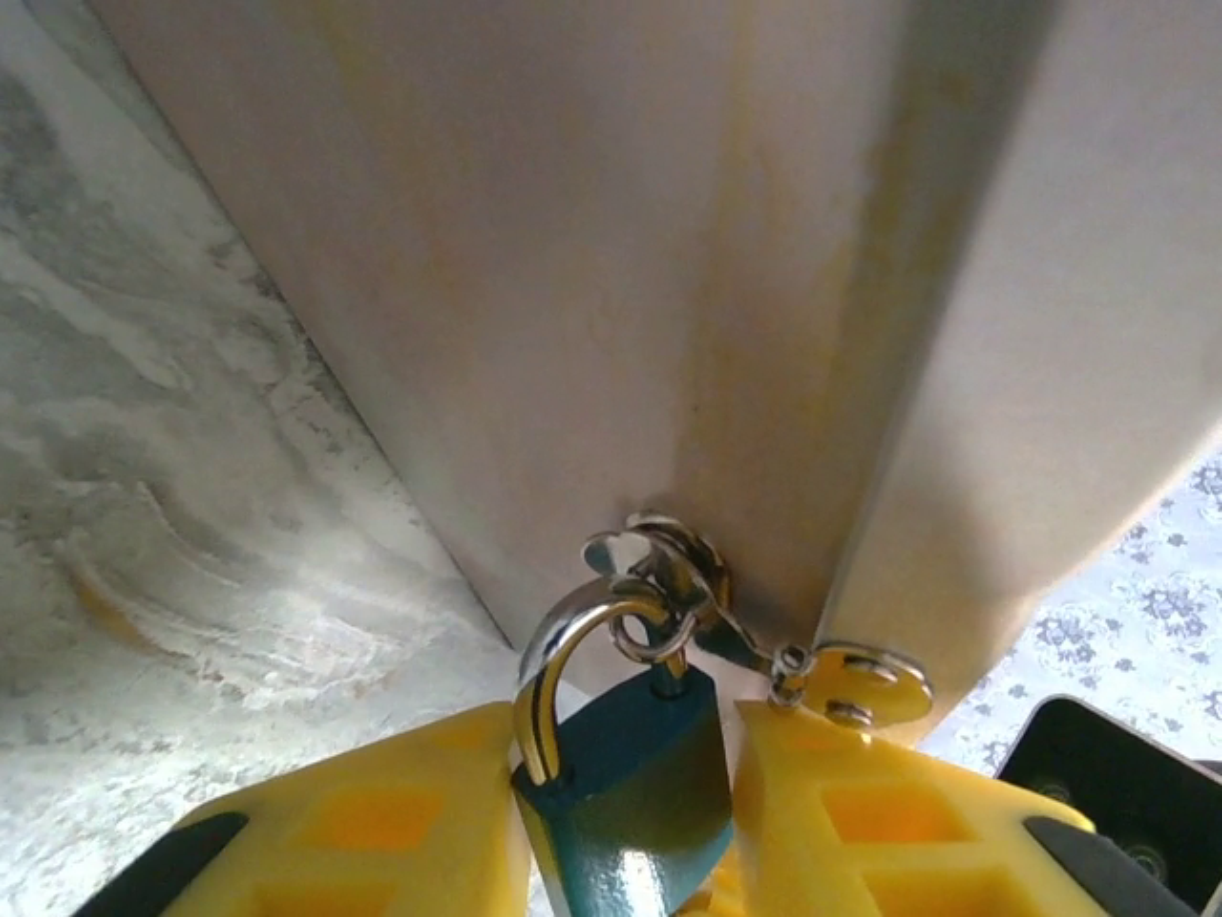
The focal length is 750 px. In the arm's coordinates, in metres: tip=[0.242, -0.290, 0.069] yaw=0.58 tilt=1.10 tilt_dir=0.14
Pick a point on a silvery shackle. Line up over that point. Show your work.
Silvery shackle: at (554, 660)
Going straight down, the gripper lands at: (630, 741)
Error right in the image ≈ -0.003 m
Error up in the image ≈ 0.019 m
Image right, in the arm's axes = (cos(yaw), sin(yaw)) = (cos(0.58), sin(0.58)) = (0.836, 0.548)
Image up, in the arm's axes = (-sin(yaw), cos(yaw)) = (-0.548, 0.836)
Move = error right × image right + error up × image up = -0.003 × (0.836, 0.548) + 0.019 × (-0.548, 0.836) = (-0.013, 0.014) m
New position = tip + move = (0.242, -0.290) + (-0.013, 0.014) = (0.229, -0.276) m
Distance to move = √((-0.013)² + 0.014²) = 0.019 m
Lined up to begin with (within 0.02 m)? 0.019 < 0.02, so yes
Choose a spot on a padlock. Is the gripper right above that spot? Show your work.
Padlock: at (640, 774)
Going straight down, the gripper lands at: (630, 741)
Error right in the image ≈ -0.006 m
Error up in the image ≈ 0.009 m (measured in the arm's xy plane; from this camera angle, the point appears below the landing spot)
Image right, in the arm's axes = (cos(yaw), sin(yaw)) = (cos(0.58), sin(0.58)) = (0.836, 0.548)
Image up, in the arm's axes = (-sin(yaw), cos(yaw)) = (-0.548, 0.836)
Move = error right × image right + error up × image up = -0.006 × (0.836, 0.548) + 0.009 × (-0.548, 0.836) = (-0.010, 0.004) m
New position = tip + move = (0.242, -0.290) + (-0.010, 0.004) = (0.232, -0.286) m
Distance to move = √((-0.010)² + 0.004²) = 0.011 m
Lined up (within 0.02 m)? 0.011 < 0.02, so yes
